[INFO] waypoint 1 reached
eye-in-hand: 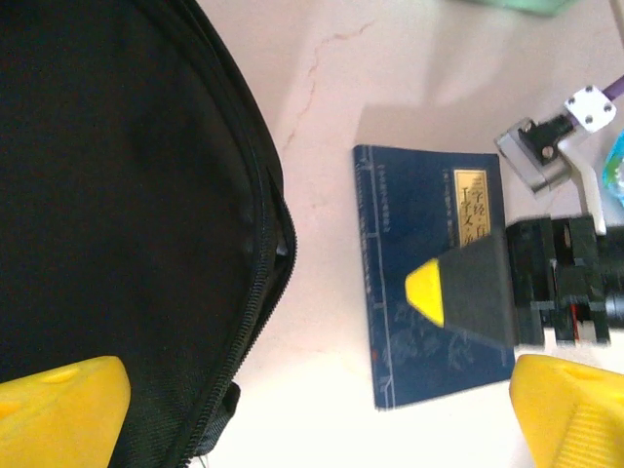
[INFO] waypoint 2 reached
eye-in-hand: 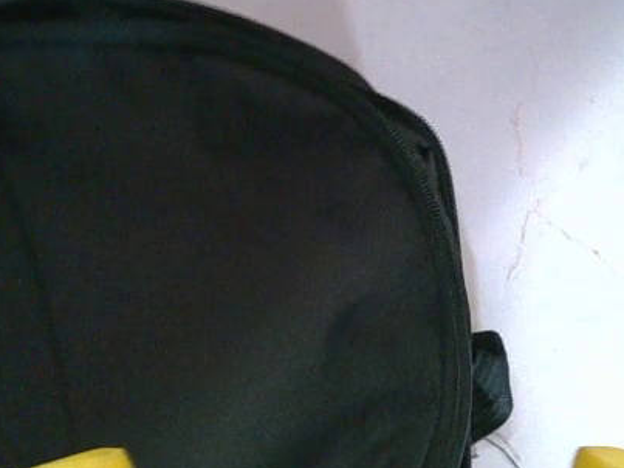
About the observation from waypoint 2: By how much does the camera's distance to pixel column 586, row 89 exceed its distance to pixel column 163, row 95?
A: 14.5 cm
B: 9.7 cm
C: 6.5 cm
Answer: C
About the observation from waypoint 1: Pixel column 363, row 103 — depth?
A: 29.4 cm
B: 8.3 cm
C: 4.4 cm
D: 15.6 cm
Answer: A
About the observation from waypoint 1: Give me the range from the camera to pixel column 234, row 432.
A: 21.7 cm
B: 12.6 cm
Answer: A
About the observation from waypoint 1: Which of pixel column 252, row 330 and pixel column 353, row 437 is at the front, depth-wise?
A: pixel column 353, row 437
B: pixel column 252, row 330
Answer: B
